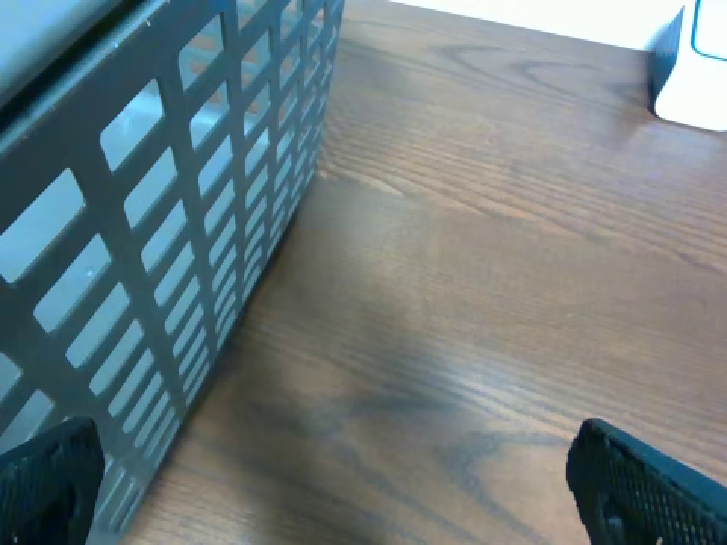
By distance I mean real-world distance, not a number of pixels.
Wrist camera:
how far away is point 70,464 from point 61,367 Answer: About 0.048 metres
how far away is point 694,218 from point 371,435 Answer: About 0.363 metres
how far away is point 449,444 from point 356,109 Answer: About 0.332 metres
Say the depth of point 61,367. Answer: About 0.125 metres
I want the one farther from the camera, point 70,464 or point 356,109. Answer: Point 356,109
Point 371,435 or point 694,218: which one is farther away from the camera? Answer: Point 694,218
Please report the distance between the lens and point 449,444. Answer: About 0.318 metres
